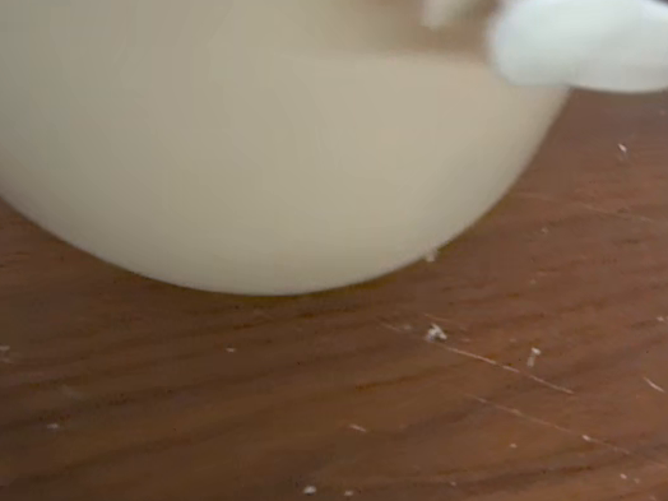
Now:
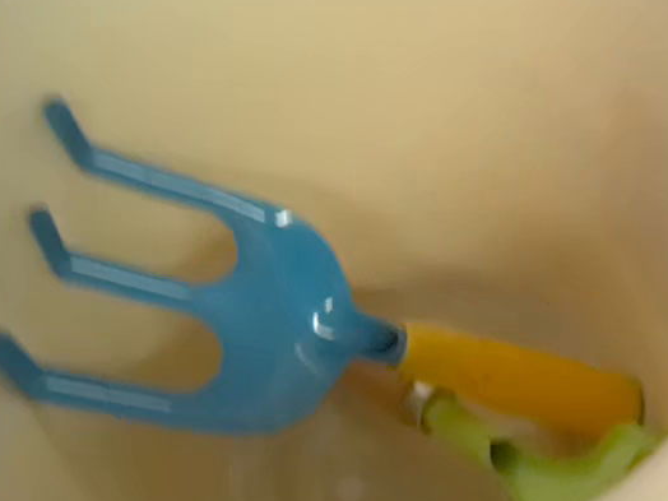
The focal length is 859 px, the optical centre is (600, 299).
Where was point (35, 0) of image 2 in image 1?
out of view
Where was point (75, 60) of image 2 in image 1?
out of view
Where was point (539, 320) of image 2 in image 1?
out of view
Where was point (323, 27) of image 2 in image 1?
out of view
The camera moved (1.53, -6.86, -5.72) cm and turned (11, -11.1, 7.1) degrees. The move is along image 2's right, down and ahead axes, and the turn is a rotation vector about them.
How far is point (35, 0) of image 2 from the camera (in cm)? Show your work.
Match in image 1: out of view, so can't triangulate
Estimated depth ≈ 20.7 cm
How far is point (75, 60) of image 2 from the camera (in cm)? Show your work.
Match in image 1: out of view, so can't triangulate
Estimated depth ≈ 22.1 cm
